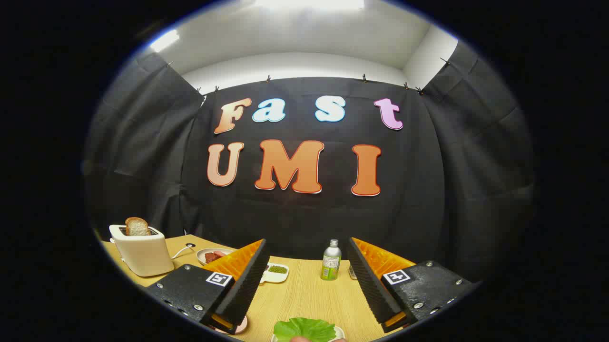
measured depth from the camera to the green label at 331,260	41.7 cm
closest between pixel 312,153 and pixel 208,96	pixel 312,153
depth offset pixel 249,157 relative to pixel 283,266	37.5 cm
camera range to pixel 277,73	109.3 cm
